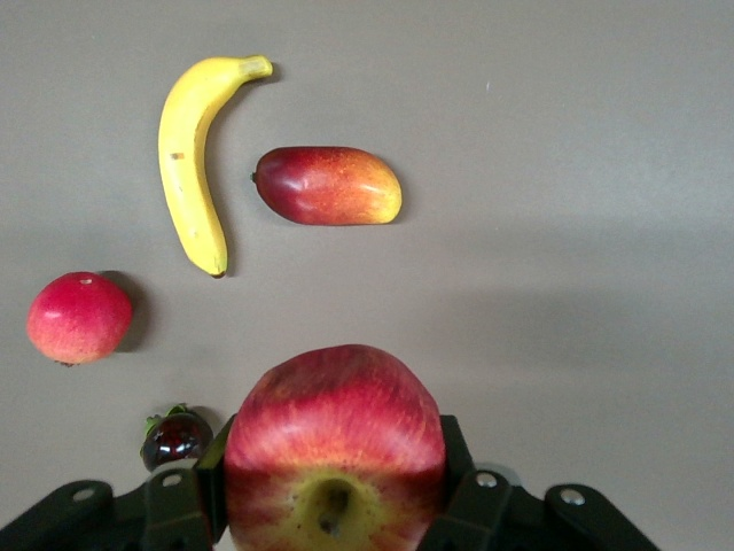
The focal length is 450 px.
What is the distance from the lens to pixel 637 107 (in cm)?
37.4

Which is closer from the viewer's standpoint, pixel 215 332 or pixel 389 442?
pixel 389 442

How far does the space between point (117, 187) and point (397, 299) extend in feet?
0.919

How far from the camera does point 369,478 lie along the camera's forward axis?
0.388 ft

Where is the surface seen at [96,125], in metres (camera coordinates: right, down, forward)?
(-0.250, -0.141, 0.402)

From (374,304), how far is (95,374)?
0.288 m

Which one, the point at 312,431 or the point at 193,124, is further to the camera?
the point at 193,124

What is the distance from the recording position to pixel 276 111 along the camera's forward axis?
0.392 metres

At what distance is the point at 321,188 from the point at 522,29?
218mm

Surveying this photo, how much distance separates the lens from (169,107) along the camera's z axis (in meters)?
0.362

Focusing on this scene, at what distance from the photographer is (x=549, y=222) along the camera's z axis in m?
0.393

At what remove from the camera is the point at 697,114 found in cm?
37.2

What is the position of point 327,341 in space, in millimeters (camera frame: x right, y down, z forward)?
(-41, 58, 422)

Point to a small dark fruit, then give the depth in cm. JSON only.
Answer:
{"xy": [176, 439], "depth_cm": 39.9}

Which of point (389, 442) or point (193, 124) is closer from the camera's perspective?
point (389, 442)

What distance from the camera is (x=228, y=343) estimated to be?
0.428 meters

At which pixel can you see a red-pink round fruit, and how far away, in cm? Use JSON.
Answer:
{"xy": [79, 318], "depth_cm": 36.4}

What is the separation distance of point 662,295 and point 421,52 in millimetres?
303

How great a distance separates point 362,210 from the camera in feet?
1.172

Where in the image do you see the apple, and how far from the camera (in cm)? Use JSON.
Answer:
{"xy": [334, 441], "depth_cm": 11.8}
